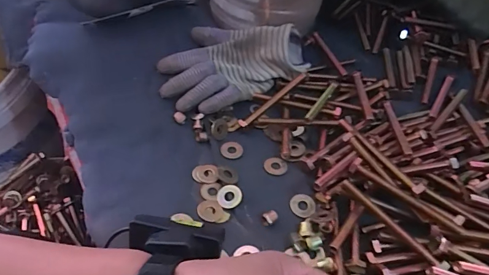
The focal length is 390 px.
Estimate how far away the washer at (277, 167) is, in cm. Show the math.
Opposite edges: (263, 166), (287, 166)
Real size ≈ 2.6 cm
Apparent size = 287 − 263 = 24 px
Distance = focal length × real size / apparent size = 390 × 2.6 / 24 = 42.2 cm
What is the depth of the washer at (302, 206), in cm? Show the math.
Opposite edges: (289, 206), (316, 206)
Real size ≈ 2.7 cm
Apparent size = 316 − 289 = 27 px
Distance = focal length × real size / apparent size = 390 × 2.7 / 27 = 39.0 cm
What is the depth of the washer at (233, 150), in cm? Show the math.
Opposite edges: (220, 150), (243, 150)
Real size ≈ 2.7 cm
Apparent size = 243 − 220 = 23 px
Distance = focal length × real size / apparent size = 390 × 2.7 / 23 = 45.8 cm
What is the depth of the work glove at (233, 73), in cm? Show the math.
Opposite edges: (159, 89), (300, 35)
Real size ≈ 19.8 cm
Apparent size = √((300 − 159)² + (89 − 35)²) = 151 px
Distance = focal length × real size / apparent size = 390 × 19.8 / 151 = 51.1 cm
